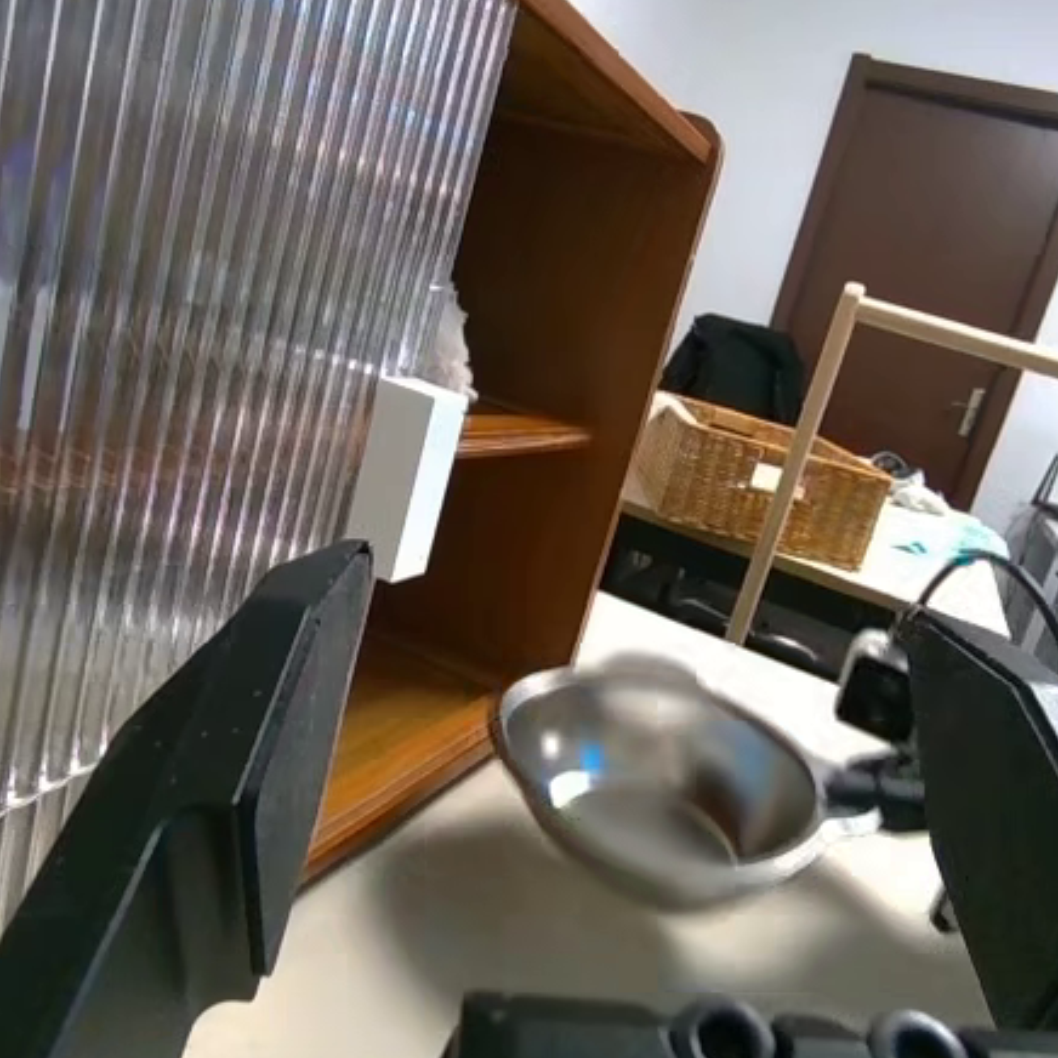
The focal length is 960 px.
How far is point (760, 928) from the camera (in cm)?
40.1
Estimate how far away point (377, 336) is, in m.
0.259
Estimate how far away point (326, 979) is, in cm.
30.4
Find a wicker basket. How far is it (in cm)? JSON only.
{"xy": [702, 459], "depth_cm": 116.8}
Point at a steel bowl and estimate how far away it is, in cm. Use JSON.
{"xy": [680, 794], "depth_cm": 42.9}
